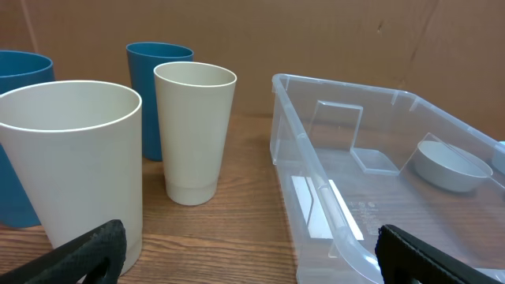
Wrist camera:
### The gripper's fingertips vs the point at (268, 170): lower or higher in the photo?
lower

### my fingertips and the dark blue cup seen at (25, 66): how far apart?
31.1 cm

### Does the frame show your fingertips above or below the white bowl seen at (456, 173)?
below

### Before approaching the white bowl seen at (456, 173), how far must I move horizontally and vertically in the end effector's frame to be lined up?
30.3 cm to the right / 13.5 cm down

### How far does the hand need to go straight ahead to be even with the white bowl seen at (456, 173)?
25.0 cm

